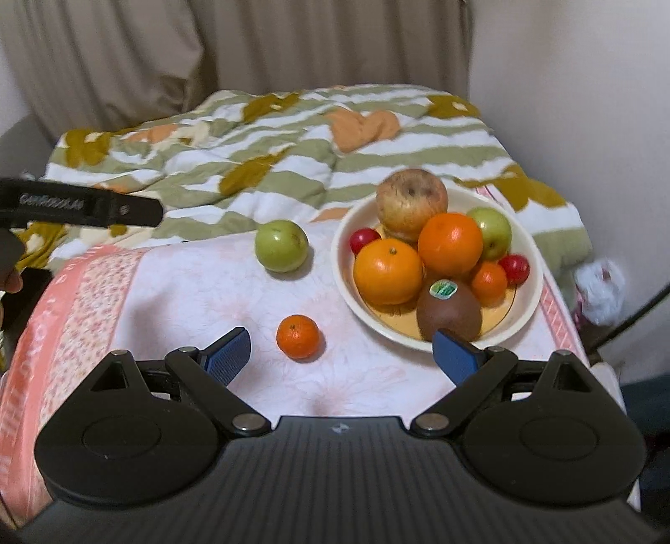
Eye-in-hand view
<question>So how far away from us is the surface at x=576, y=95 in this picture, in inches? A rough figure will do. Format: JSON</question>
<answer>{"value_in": 21}</answer>
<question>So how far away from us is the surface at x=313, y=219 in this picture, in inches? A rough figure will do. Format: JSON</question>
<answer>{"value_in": 24}</answer>
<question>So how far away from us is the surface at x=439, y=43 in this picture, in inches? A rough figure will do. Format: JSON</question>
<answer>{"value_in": 43}</answer>
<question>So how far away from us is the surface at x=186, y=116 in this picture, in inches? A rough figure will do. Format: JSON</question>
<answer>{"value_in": 42}</answer>
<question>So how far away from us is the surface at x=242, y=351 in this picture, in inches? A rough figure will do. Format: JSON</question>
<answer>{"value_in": 4}</answer>
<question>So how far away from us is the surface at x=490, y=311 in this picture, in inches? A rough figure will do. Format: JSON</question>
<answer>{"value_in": 10}</answer>
